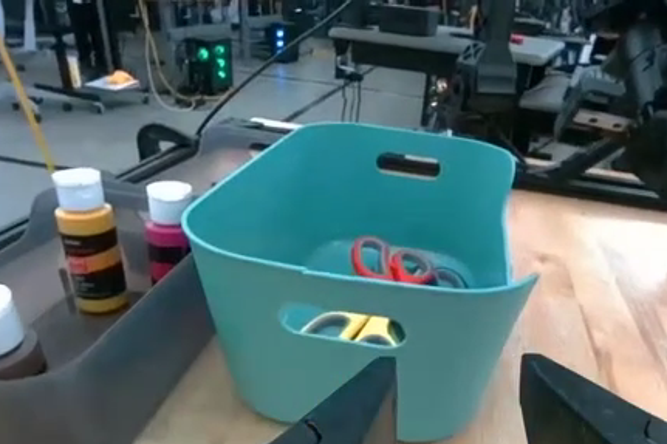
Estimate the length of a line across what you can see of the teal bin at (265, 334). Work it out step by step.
Real size ≈ 15.7 cm
Edge pixels: (193, 256), (524, 302)
Apparent size = √((524 - 193)² + (302 - 256)²) = 334 px
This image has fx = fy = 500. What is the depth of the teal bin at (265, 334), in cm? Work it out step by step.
Depth = focal length · real size / apparent size = 500 · 15.7 / 334 = 23.5 cm
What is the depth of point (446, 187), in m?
0.467
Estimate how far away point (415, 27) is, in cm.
107.3
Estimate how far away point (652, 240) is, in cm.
61.2
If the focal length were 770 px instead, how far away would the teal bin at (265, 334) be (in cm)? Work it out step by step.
Depth = focal length · real size / apparent size = 770 · 15.7 / 334 = 36.2 cm
